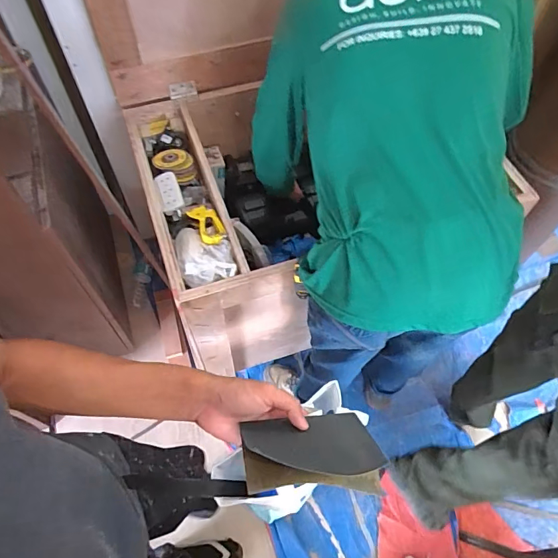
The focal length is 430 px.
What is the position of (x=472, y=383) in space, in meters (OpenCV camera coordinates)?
(0.588, 0.319, 1.319)

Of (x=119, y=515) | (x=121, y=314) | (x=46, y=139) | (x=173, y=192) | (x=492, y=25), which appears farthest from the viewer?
(x=121, y=314)

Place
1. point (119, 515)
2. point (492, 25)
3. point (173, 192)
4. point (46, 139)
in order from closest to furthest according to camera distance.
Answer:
point (119, 515), point (492, 25), point (173, 192), point (46, 139)

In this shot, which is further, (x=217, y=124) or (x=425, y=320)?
(x=217, y=124)

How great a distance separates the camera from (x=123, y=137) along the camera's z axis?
4.334 feet

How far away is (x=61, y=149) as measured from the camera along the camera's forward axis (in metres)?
1.297

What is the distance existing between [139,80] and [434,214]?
96.6 centimetres

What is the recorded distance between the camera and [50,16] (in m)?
1.086

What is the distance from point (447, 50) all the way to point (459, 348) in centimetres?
116.3

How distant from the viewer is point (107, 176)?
1470 mm

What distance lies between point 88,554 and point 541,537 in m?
1.480

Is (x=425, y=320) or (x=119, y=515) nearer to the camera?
(x=119, y=515)

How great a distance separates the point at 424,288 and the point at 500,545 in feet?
3.333

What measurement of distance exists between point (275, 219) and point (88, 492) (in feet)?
3.665

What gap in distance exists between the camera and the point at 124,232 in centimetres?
158.0

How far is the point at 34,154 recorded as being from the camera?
3.394 ft

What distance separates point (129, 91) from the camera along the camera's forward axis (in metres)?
1.209

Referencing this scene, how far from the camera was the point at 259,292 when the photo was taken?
1.010 metres

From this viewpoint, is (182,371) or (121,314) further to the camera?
(121,314)

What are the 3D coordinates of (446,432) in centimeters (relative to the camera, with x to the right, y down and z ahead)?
(57.2, 52.5, 147.0)

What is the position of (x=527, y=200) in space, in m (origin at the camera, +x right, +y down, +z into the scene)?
(0.622, -0.195, 1.114)

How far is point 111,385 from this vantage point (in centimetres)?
47.0

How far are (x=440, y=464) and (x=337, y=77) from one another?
3.220 feet
